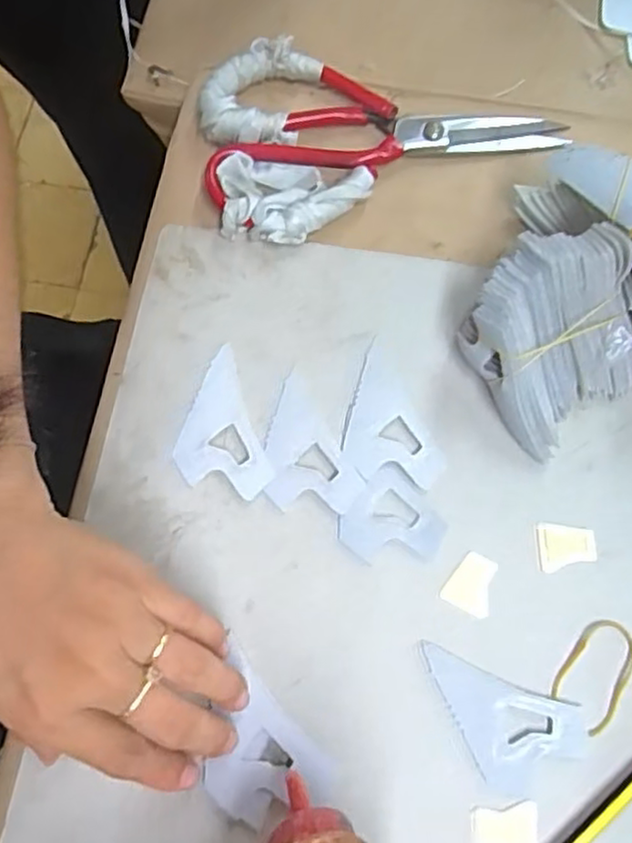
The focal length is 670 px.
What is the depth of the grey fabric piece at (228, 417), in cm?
35.5
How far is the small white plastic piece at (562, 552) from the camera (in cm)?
33.6
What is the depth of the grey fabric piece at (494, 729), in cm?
31.6
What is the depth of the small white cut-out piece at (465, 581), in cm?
33.2
